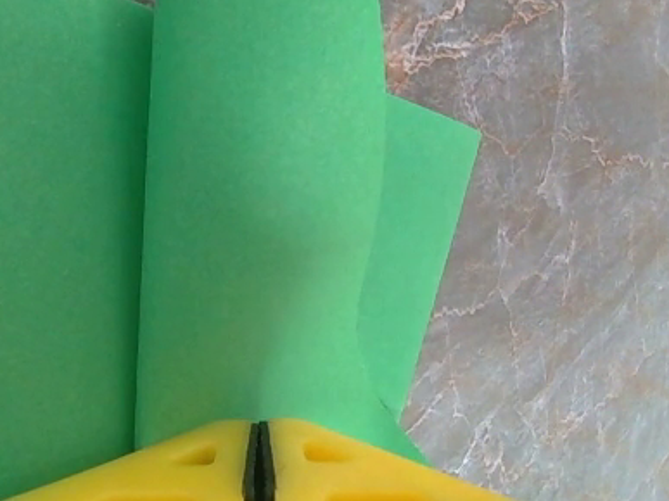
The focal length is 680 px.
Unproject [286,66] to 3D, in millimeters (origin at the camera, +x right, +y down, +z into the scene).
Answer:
(-5, -19, 70)

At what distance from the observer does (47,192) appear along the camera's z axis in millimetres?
66

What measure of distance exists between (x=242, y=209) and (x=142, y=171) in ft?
0.04

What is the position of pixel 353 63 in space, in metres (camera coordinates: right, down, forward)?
(0.002, -0.021, 0.076)

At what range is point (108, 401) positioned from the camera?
0.08 m

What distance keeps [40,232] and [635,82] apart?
0.522 ft

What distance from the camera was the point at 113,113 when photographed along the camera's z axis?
0.227 feet

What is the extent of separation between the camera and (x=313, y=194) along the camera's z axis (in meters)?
0.08

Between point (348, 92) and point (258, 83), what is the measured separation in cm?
1.1

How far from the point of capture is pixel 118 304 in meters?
0.08

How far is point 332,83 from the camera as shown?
0.243ft

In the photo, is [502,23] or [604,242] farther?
[604,242]

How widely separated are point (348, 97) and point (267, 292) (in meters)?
0.03

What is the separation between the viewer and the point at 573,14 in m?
0.14

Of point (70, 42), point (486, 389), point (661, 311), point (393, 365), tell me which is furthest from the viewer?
point (661, 311)

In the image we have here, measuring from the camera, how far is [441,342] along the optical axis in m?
0.13

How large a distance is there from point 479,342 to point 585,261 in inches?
1.90

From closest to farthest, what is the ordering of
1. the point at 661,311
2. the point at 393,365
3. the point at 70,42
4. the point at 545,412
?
the point at 70,42 → the point at 393,365 → the point at 545,412 → the point at 661,311

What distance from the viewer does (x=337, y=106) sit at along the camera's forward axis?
75mm

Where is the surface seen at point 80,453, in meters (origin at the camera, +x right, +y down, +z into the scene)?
(-0.029, 0.023, 0.076)

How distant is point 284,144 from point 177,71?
14 millimetres

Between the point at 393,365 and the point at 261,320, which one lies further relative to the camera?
the point at 393,365

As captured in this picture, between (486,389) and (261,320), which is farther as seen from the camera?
(486,389)
